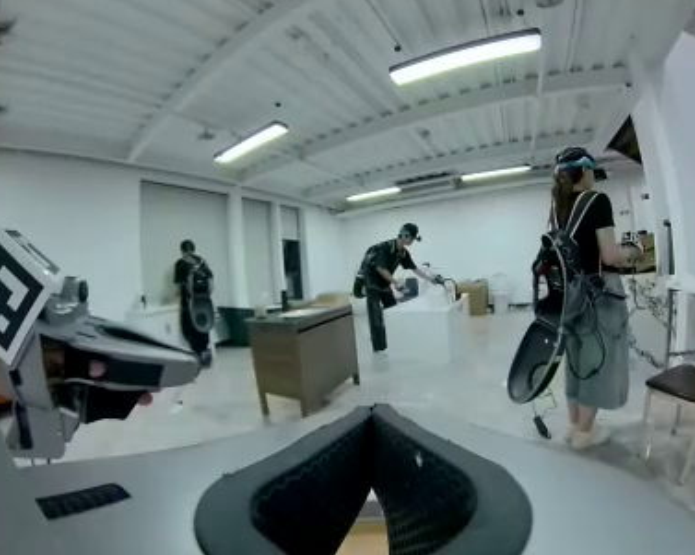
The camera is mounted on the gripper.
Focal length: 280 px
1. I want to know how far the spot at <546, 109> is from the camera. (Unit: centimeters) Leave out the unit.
264.1
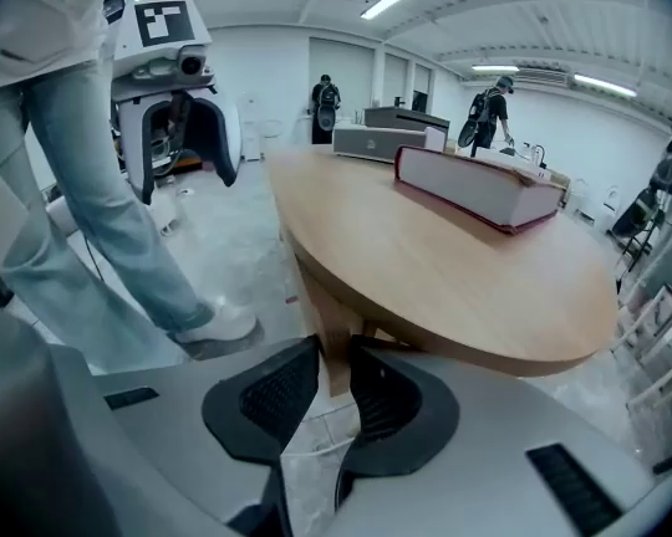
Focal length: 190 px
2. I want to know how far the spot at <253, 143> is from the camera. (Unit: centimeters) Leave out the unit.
291.3
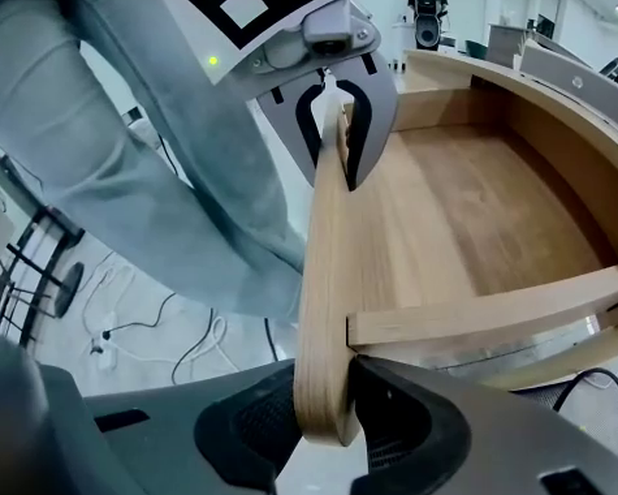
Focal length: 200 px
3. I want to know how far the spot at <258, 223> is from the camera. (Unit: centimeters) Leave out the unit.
32.2
